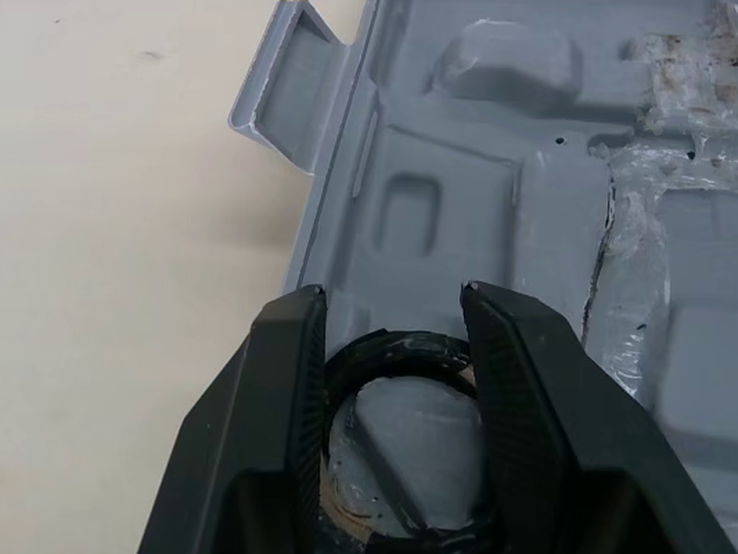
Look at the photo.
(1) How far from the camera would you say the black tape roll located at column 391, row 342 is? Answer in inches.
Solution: 4.1 inches.
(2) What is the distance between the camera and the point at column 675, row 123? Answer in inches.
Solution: 5.2 inches.
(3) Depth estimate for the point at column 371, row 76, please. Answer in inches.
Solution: 5.4 inches.
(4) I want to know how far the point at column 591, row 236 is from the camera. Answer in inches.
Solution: 4.3 inches.
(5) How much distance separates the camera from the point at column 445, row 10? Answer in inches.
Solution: 6.4 inches.
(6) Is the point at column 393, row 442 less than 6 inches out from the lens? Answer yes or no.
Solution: Yes.
